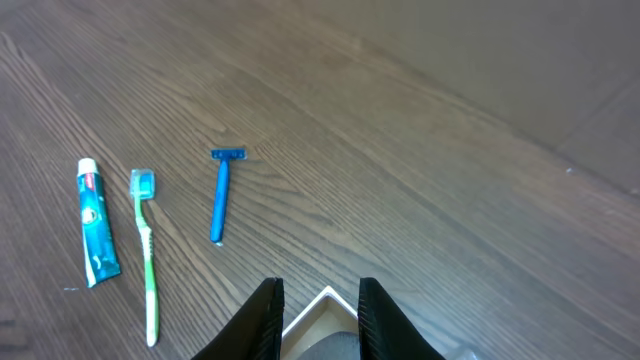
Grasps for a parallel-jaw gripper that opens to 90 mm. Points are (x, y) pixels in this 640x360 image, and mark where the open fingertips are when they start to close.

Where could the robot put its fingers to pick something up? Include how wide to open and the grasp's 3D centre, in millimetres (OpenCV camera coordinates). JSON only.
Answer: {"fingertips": [[134, 247], [163, 240]], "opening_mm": 31, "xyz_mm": [-177, 69, 340]}

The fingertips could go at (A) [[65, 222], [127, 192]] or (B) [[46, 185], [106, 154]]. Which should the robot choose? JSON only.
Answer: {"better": "A", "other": "off_balance"}

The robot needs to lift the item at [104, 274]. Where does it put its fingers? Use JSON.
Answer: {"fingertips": [[77, 226], [119, 209]]}

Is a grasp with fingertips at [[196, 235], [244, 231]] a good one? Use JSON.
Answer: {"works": false, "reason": "off_balance"}

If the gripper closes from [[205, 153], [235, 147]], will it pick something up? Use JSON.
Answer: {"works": false, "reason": "slips"}

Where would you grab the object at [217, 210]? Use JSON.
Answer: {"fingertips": [[208, 194], [239, 190]]}

